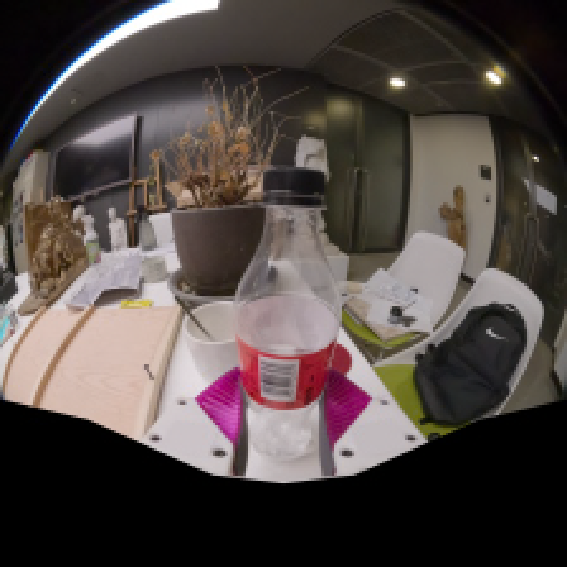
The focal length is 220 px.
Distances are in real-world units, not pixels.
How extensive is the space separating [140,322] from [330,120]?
10.433 feet

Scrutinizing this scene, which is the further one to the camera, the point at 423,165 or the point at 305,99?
the point at 423,165

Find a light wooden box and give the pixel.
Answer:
(97, 360)

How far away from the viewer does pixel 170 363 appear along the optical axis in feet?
0.947

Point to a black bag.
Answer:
[474,360]

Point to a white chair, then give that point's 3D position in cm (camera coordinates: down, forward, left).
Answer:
[418, 274], at (-4.1, 103.4, -72.1)

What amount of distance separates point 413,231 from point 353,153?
1.710m

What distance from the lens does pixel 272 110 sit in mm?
2029

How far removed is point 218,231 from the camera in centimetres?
38.4

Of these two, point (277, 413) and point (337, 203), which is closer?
point (277, 413)

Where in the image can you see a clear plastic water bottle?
(287, 310)

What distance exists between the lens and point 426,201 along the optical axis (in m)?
2.864

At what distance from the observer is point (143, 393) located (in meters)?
0.209

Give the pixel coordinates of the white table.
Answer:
(380,401)

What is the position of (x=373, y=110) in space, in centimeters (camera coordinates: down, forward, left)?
(-264.5, 237.8, -135.9)

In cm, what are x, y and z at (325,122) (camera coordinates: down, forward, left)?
(-206.2, 227.0, -52.1)

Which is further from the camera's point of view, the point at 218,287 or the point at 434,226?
the point at 434,226

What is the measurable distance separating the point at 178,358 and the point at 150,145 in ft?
8.515

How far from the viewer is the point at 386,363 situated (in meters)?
0.666

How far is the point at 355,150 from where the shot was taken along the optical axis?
2650 millimetres

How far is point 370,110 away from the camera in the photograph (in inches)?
93.47

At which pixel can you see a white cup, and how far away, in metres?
(213, 325), 0.294 metres

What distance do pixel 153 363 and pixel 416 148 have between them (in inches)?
163.88
